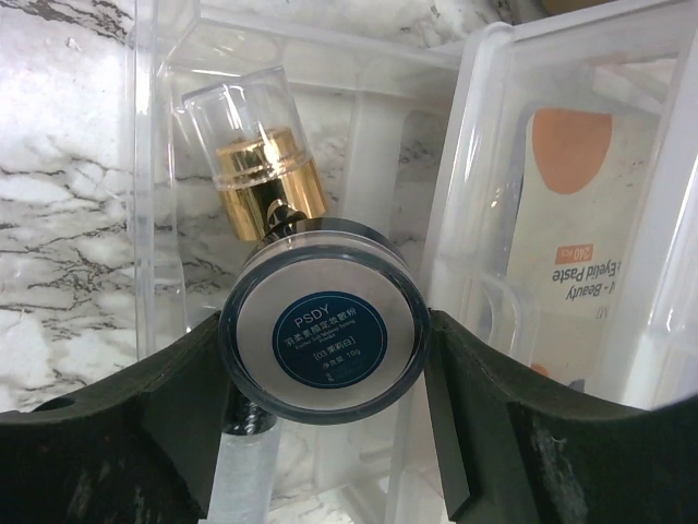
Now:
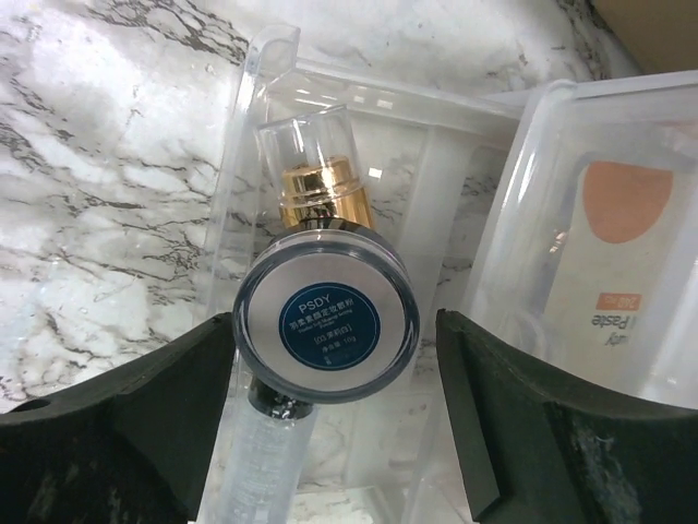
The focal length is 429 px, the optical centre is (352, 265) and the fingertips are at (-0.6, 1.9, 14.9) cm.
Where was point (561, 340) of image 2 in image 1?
[529, 299]
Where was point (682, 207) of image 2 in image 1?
[623, 151]
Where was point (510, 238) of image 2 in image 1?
[465, 200]
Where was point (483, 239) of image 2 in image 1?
[434, 205]
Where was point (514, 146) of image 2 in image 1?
[456, 101]
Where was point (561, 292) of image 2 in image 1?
[520, 251]
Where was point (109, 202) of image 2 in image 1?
out of view
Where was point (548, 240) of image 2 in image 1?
[502, 197]
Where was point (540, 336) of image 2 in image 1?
[511, 300]
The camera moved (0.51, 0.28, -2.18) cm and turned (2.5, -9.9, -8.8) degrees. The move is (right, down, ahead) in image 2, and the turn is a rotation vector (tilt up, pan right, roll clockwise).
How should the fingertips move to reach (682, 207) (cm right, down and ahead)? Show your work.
In image 1: (623, 151)
Lens distortion: small
Corrected for the turn = (623, 151) rotated by (-2.5, 9.9, 8.8) degrees = (753, 210)
Disparity in x = 753 − 682 = 71 px
Pixels from centre = 753 − 352 = 401 px
Depth = (focal length × move right − pixels from centre × move ahead) ÷ disparity = (429 × 0.51 − 401 × (-2.18)) ÷ 71 = (218.79 − (-874.18)) ÷ 71 = 1092.97 ÷ 71 = 15.4 cm
Right of the camera ≈ 12.0 cm
Down from the camera ≈ -2.1 cm
Offset = (right, down, depth) − fingertips = (12.0, -2.1, 15.4) − (-0.6, 1.9, 14.9) = (12.6, -4.0, 0.5) cm
Would closing now pinch that exact spot? no
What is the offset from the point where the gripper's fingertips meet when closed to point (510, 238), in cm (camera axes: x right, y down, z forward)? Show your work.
In image 1: (465, 200)
Lens distortion: small
Corrected for the turn = (465, 200) rotated by (-2.5, 9.9, 8.8) degrees = (556, 240)
Disparity in x = 556 − 510 = 46 px
Pixels from centre = 556 − 352 = 204 px
Depth = (focal length × move right − pixels from centre × move ahead) ÷ disparity = (429 × 0.51 − 204 × (-2.18)) ÷ 46 = (218.79 − (-444.72)) ÷ 46 = 663.51 ÷ 46 = 14.4 cm
Right of the camera = (x − centre x) × depth ÷ focal length = (510 − 352) × 14.4 ÷ 429 = 5.3 cm
Down from the camera = (y − centre y) × depth ÷ focal length = (238 − 265) × 14.4 ÷ 429 = -0.9 cm
Offset = (right, down, depth) − fingertips = (5.3, -0.9, 14.4) − (-0.6, 1.9, 14.9) = (5.9, -2.8, -0.5) cm
Would closing now pinch that exact spot? no
